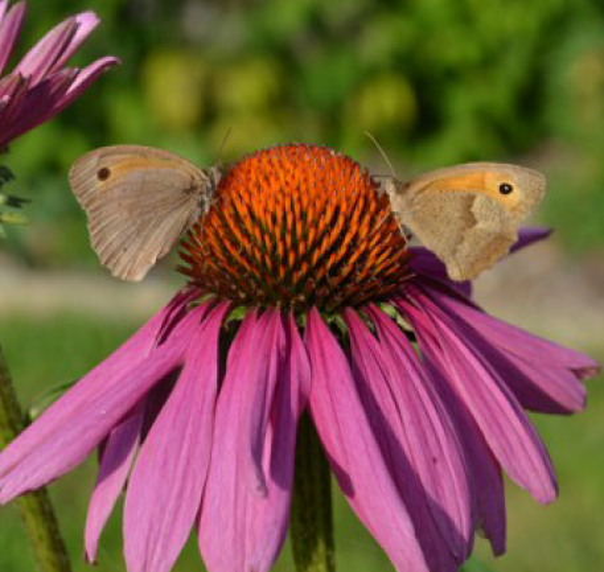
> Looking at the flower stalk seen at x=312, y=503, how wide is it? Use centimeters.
0.6 centimeters
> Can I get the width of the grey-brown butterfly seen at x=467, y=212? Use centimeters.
2.3 centimeters
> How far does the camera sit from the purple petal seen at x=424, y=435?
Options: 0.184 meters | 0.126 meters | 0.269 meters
0.269 meters
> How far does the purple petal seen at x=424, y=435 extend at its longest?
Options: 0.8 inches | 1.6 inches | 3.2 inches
1.6 inches
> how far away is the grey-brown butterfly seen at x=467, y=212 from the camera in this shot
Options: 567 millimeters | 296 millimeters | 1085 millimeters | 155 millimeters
296 millimeters
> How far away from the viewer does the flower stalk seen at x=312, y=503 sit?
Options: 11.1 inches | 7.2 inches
11.1 inches
